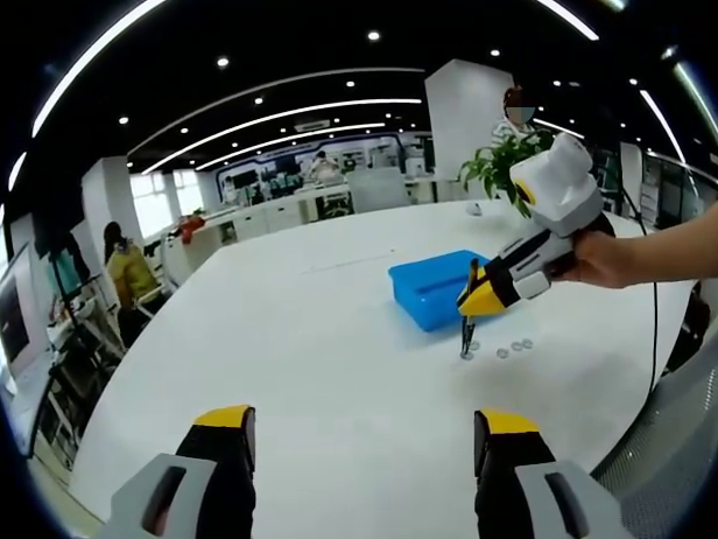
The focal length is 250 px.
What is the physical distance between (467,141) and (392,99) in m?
2.34

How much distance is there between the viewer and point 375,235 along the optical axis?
77.2 centimetres

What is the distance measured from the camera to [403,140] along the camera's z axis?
499.8 centimetres

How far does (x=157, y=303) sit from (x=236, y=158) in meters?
4.92

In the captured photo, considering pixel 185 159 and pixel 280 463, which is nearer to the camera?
pixel 280 463

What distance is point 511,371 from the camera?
0.732 feet

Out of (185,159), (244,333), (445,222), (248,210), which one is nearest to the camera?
(244,333)

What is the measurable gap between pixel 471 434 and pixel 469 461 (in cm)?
2.9

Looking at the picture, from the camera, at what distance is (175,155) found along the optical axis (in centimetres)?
379.3

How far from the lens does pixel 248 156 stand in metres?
5.00

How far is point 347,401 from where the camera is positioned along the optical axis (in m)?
0.23

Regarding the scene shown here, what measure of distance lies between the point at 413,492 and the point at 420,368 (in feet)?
0.48

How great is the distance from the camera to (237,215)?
2.49m

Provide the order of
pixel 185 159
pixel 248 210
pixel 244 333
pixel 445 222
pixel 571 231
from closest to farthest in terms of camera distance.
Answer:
pixel 571 231 < pixel 244 333 < pixel 445 222 < pixel 248 210 < pixel 185 159

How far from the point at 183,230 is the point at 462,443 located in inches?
128.67

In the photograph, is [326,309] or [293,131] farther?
[293,131]

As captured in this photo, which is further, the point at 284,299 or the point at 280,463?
the point at 284,299

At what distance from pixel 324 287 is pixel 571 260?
1.389 ft

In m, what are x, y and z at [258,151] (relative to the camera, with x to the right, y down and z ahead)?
(-2.366, -2.825, 4.965)

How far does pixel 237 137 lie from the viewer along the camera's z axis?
451.7 cm

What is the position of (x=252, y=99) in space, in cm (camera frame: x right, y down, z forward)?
(-180.9, -292.2, 315.2)

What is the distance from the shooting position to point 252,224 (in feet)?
8.37

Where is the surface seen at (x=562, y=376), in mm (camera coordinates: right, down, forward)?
(235, 117, 190)
